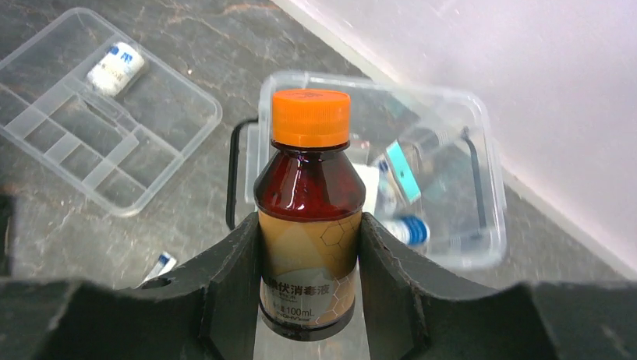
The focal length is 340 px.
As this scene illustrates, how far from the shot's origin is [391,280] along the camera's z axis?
0.09m

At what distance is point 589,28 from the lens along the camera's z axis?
0.941 ft

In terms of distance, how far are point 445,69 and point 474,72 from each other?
3.4cm

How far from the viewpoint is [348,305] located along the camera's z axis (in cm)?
14.0

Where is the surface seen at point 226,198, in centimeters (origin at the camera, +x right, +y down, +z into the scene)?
(-10.1, 2.0, 36.7)

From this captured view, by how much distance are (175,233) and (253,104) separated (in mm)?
172

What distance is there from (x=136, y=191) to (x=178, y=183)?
4.2 centimetres

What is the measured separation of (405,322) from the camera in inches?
2.84

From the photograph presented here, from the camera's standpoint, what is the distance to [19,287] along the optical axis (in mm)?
33

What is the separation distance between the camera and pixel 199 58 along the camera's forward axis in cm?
40.5

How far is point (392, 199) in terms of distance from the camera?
0.39 meters

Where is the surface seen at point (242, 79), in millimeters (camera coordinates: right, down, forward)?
(-93, -123, 411)

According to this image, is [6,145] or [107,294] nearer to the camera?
[107,294]

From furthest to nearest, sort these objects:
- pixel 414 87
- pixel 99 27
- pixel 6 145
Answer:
1. pixel 99 27
2. pixel 6 145
3. pixel 414 87

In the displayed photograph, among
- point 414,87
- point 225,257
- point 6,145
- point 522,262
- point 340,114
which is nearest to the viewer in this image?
point 225,257

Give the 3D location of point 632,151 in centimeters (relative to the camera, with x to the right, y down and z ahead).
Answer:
(32.3, -2.9, 34.8)

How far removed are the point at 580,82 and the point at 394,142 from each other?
0.19m

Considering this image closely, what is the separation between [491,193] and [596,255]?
0.28 m

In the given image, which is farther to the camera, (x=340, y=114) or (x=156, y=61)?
(x=156, y=61)

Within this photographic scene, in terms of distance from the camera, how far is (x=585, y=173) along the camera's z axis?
1.319 feet

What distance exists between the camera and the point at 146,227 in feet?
1.13

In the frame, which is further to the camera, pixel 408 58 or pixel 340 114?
pixel 408 58

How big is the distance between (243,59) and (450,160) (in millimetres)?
276
